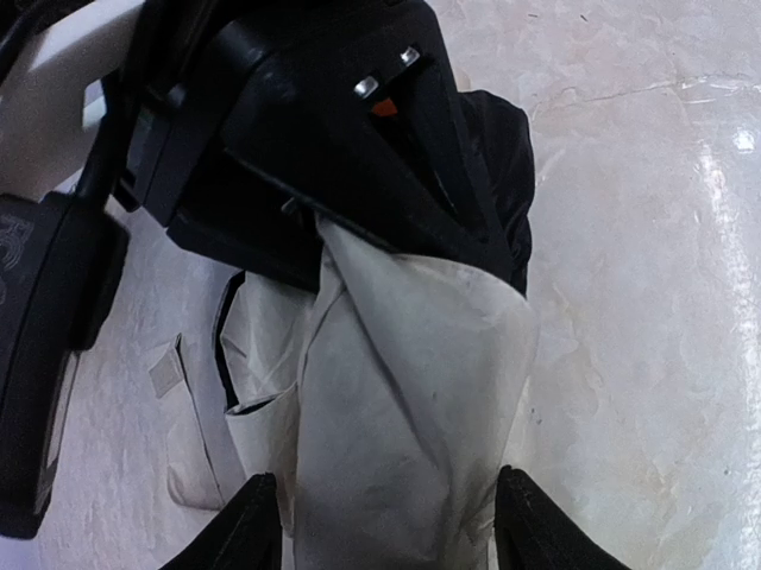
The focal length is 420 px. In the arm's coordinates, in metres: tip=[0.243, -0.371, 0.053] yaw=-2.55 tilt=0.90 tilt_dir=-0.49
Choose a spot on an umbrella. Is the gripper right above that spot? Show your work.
Umbrella: at (392, 392)
Where the gripper would land: (386, 493)
Offset right in the image ≈ 0.009 m
Offset up in the image ≈ 0.025 m
Image right, in the arm's axes = (cos(yaw), sin(yaw)) = (cos(-2.55), sin(-2.55)) = (-0.830, -0.558)
Image up, in the arm's axes = (-sin(yaw), cos(yaw)) = (0.558, -0.830)
Move = offset right × image right + offset up × image up = 0.009 × (-0.830, -0.558) + 0.025 × (0.558, -0.830) = (0.006, -0.026) m
New position = tip + move = (0.243, -0.371) + (0.006, -0.026) = (0.249, -0.397) m
Distance to move = √(0.006² + (-0.026)²) = 0.027 m
Lined up (within 0.02 m)? 0.027 ≥ 0.02, so no
